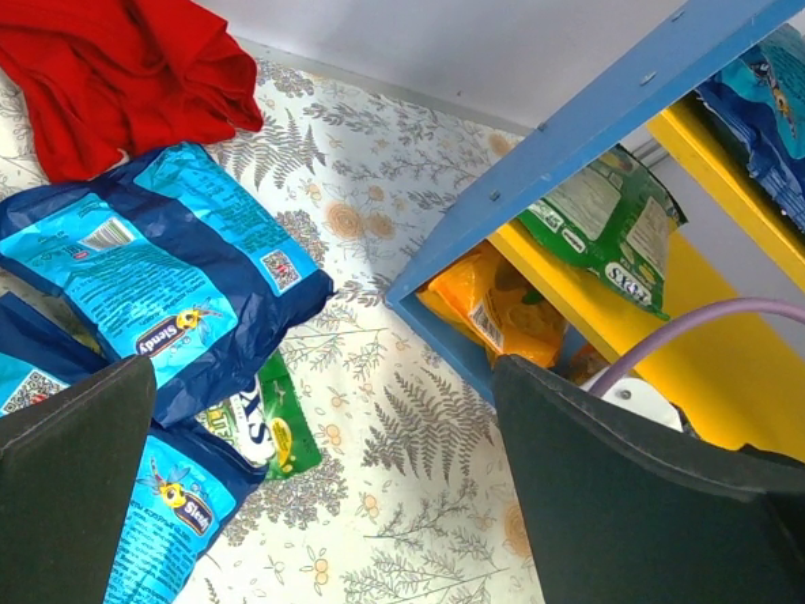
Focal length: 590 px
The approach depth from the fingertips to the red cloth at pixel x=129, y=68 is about 33.6cm.
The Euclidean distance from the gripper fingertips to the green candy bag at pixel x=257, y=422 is 26.7cm.
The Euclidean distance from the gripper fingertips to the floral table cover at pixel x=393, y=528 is 33.9cm.
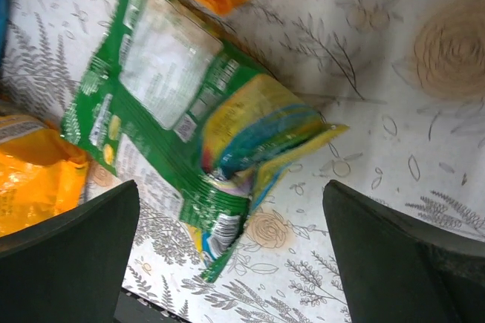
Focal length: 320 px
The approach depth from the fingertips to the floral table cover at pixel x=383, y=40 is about 5.2cm.
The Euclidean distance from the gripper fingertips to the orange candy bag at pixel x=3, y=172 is 17.6cm.
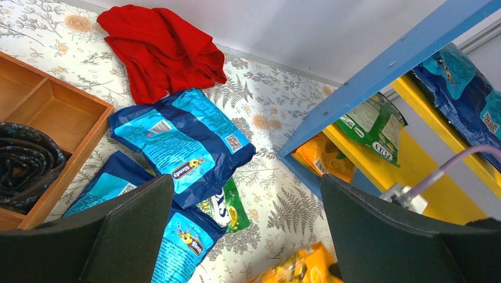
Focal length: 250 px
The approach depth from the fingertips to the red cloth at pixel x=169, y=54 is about 33.9cm.
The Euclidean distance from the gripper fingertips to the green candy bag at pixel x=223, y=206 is 27.5cm.
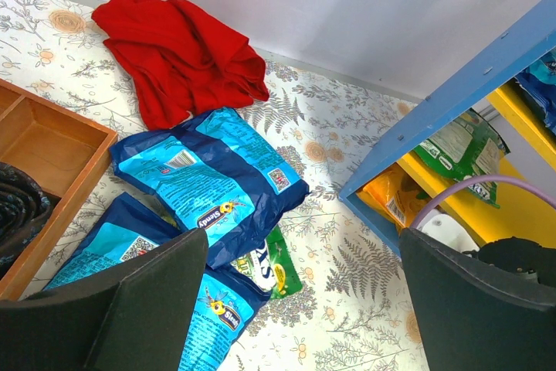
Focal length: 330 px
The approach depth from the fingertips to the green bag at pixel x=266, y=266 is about 10.5cm.
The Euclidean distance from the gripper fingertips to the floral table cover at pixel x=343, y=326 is 33.9cm.
